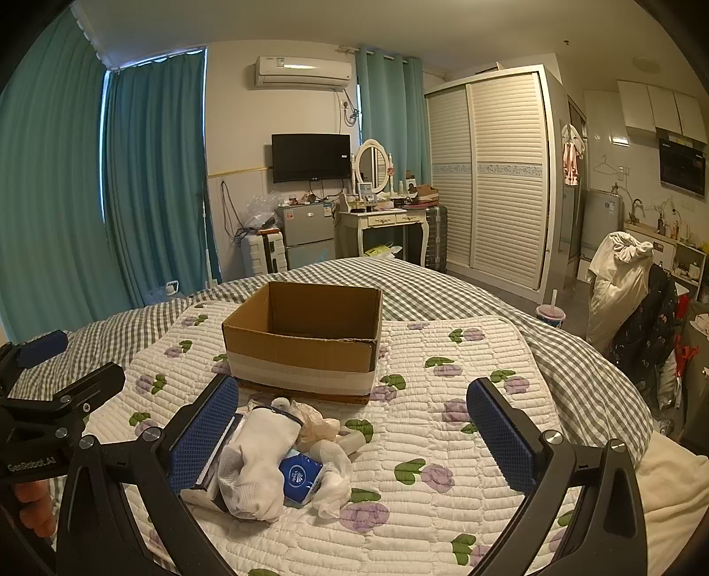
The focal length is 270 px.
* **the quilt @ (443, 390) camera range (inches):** 15
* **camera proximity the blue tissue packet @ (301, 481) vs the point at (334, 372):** blue tissue packet @ (301, 481)
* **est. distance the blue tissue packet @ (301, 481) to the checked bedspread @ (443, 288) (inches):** 22
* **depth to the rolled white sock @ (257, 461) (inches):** 8
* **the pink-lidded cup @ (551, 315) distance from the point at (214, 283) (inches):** 89
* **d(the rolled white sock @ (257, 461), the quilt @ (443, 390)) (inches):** 11
